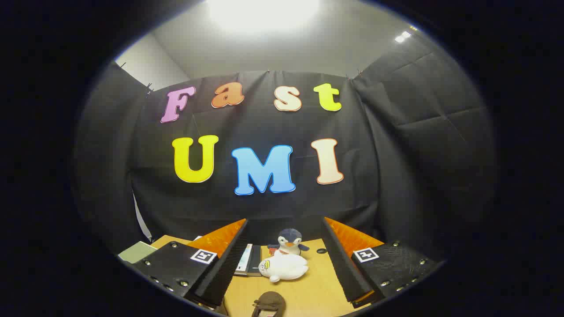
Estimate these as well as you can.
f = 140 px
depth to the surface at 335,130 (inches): 33.2
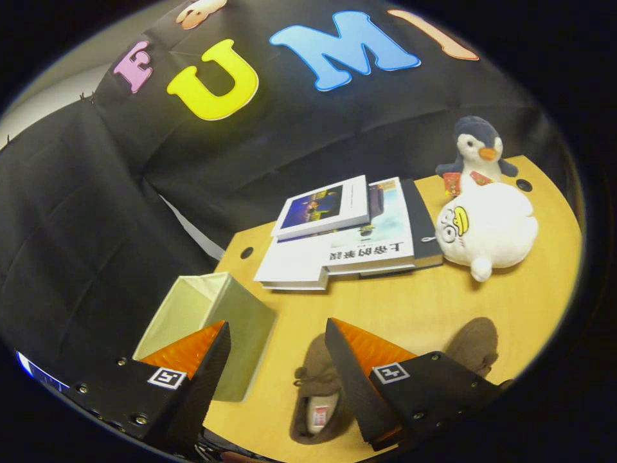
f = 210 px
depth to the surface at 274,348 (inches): 13.3
